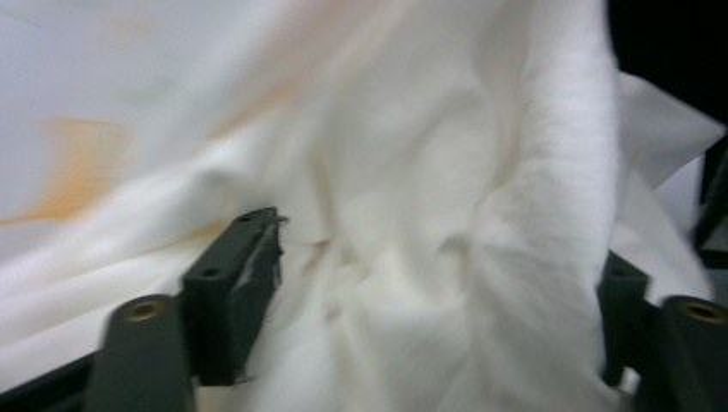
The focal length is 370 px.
The camera depth at point (194, 294) is 0.073 m.
